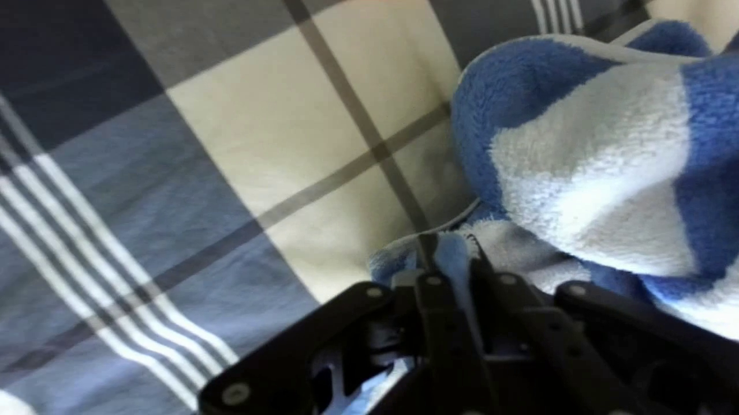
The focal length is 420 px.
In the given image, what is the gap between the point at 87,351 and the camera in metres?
0.23

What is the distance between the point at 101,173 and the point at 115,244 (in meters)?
0.04

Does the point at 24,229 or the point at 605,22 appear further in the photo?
the point at 605,22

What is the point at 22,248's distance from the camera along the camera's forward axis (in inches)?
8.32

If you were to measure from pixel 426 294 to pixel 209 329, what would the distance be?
0.581 ft

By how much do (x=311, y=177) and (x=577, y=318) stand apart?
0.17m

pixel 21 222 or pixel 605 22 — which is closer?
pixel 21 222

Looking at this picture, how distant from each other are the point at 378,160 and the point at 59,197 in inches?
6.61

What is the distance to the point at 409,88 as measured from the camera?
0.25 m

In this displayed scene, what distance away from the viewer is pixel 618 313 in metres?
0.11

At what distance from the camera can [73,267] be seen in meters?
0.22

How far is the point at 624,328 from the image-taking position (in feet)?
0.35

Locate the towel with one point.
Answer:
(594,150)

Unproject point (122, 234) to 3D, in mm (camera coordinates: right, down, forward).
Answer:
(-132, 12, 222)

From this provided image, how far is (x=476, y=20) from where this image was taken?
0.830ft

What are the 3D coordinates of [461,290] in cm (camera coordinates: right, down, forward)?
(2.6, 2.4, 12.6)

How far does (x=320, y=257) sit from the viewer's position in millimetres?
260
